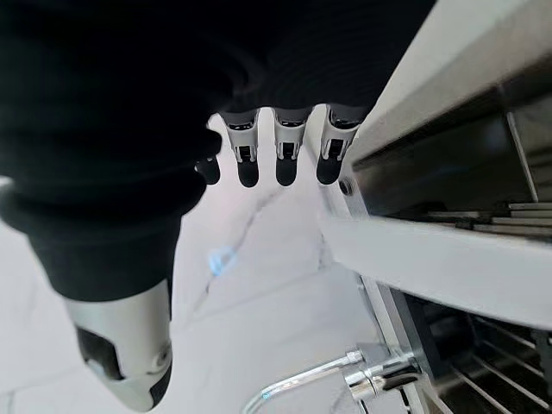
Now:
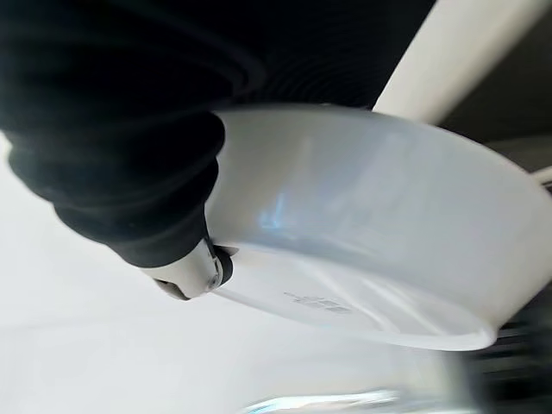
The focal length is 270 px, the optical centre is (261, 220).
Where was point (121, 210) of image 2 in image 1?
on the gripper
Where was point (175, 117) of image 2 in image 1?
on the gripper
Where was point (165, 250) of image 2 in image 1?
on the gripper
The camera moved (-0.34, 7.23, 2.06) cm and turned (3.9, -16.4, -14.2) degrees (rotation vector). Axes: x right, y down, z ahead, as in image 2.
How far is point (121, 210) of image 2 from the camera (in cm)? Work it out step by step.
Same point in image 1: it moves with the camera, so can't triangulate
Depth by eye ≈ 6.0 cm
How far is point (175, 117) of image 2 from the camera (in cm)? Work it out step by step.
Same point in image 1: it moves with the camera, so can't triangulate
Depth by eye ≈ 5.2 cm
